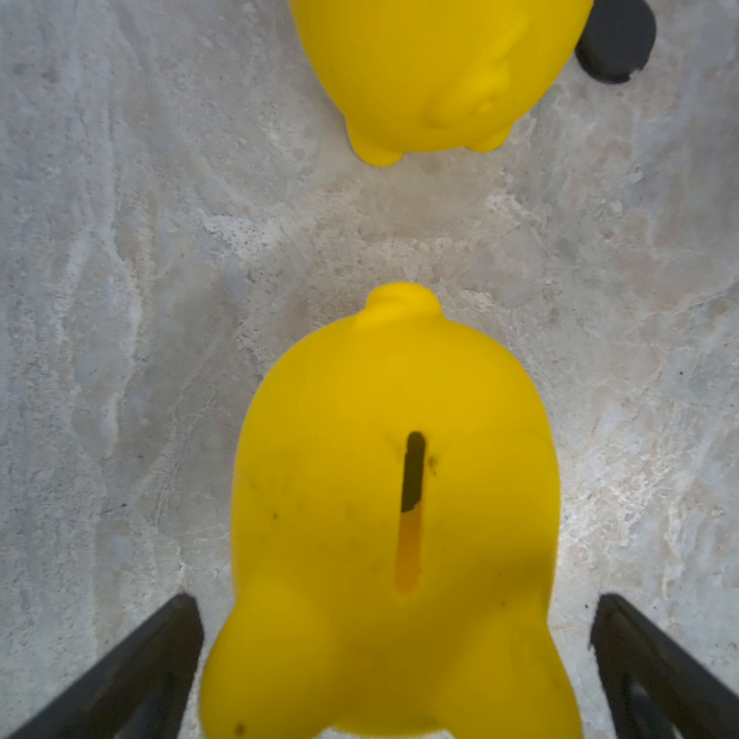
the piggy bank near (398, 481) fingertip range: 3.0 cm
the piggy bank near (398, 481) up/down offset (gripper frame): 2.9 cm up
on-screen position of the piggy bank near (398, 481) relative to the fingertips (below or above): above
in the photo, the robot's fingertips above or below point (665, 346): below
